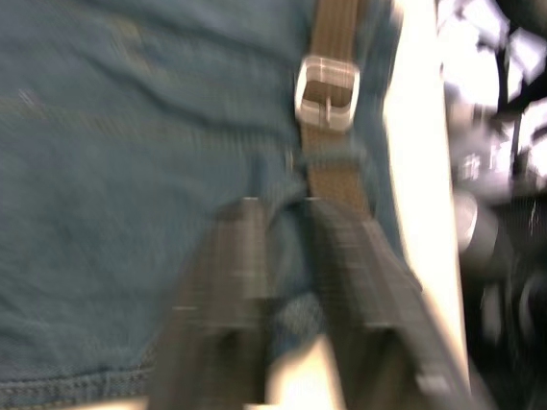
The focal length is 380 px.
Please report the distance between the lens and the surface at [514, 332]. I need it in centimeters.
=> 33.5 cm
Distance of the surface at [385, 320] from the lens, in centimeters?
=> 6.0 cm
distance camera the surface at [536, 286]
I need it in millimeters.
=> 342 mm
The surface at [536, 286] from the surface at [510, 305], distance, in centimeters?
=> 2.8 cm
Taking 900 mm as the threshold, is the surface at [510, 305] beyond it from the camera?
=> no
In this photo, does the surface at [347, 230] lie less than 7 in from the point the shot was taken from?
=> yes
